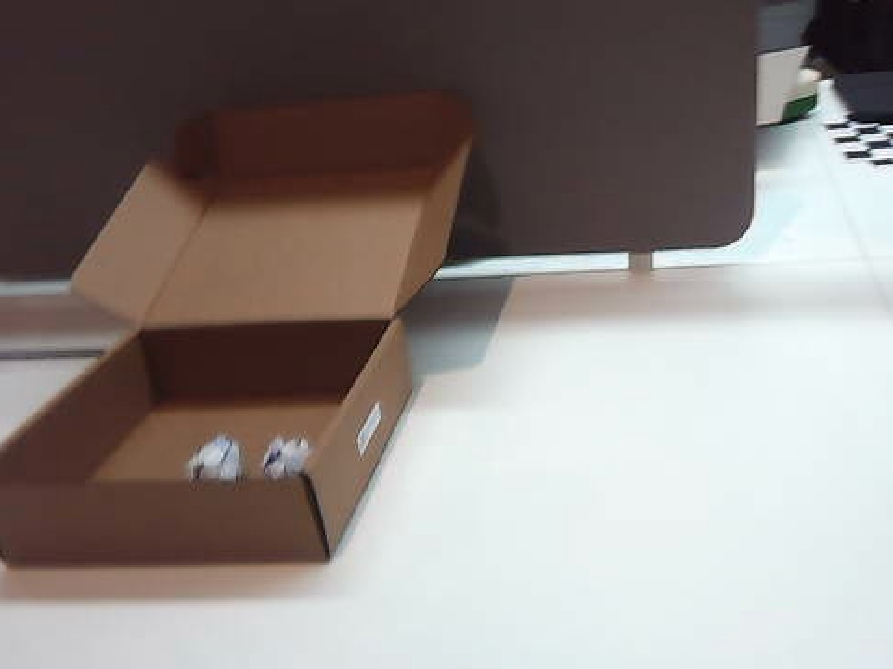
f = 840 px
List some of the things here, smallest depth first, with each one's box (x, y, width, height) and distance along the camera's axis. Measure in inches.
- crumpled paper ball: [262, 437, 50, 42]; 20.3 in
- crumpled paper ball: [186, 433, 55, 48]; 20.7 in

